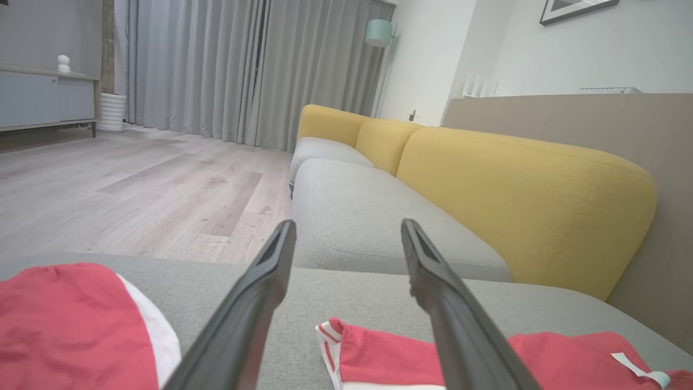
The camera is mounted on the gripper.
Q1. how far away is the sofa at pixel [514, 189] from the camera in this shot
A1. ~0.80 m

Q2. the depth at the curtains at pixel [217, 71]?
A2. ~3.08 m

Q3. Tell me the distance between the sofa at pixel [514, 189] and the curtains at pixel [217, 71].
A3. ~3.44 m

